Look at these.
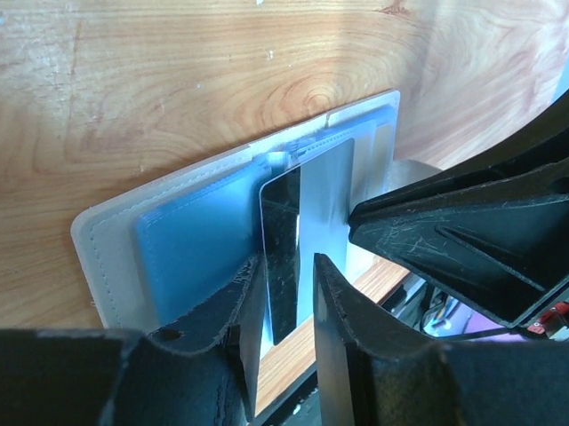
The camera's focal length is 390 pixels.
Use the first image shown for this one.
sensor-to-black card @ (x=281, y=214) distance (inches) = 5.7
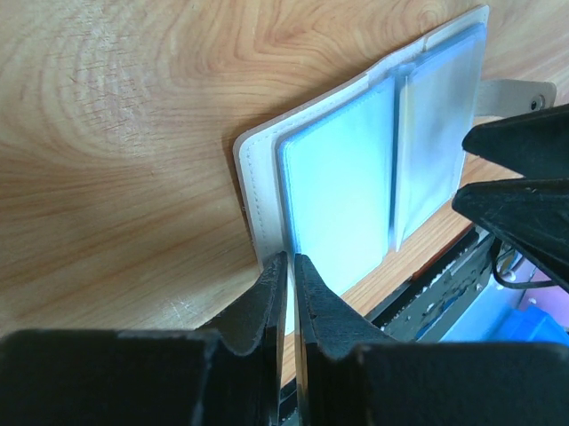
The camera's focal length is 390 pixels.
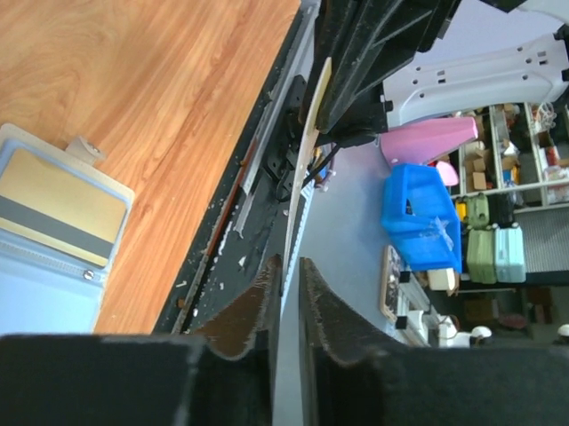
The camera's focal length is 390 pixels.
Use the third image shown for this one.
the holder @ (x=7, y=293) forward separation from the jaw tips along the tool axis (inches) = 1.2
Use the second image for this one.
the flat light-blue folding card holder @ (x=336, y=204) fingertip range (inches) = 1.2
